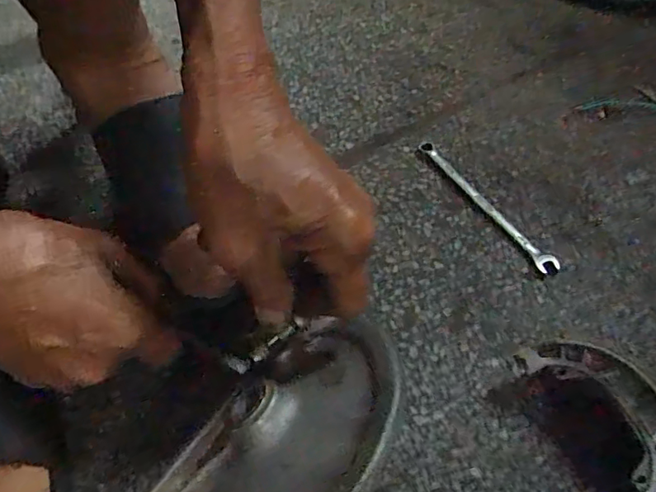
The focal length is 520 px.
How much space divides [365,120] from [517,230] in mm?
156

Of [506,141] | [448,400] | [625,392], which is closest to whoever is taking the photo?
[625,392]

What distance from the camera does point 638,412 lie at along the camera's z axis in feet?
0.866

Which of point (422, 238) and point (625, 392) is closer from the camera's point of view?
point (625, 392)

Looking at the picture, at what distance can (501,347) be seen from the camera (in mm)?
330

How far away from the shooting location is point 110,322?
0.241m

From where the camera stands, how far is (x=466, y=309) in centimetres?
34.3

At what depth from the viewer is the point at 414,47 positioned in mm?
494

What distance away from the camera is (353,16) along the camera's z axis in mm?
518

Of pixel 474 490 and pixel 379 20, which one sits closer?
pixel 474 490

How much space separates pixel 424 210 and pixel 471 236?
39 mm

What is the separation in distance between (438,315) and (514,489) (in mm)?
107

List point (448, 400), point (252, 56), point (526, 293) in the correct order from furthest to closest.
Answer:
point (526, 293) > point (448, 400) > point (252, 56)

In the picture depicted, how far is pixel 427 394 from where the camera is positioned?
0.312 m

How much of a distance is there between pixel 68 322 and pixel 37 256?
3.1 cm

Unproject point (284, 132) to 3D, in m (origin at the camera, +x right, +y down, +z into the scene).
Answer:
(-0.018, -0.047, 0.218)

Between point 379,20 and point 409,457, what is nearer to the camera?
point 409,457

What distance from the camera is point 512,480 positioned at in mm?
289

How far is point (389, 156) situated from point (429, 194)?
0.156 ft

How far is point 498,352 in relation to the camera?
0.327 m

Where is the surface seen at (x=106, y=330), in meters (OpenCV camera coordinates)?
(-0.098, 0.037, 0.239)

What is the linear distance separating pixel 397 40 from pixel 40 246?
0.384m

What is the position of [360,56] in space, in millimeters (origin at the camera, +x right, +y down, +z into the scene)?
(30, -176, 481)
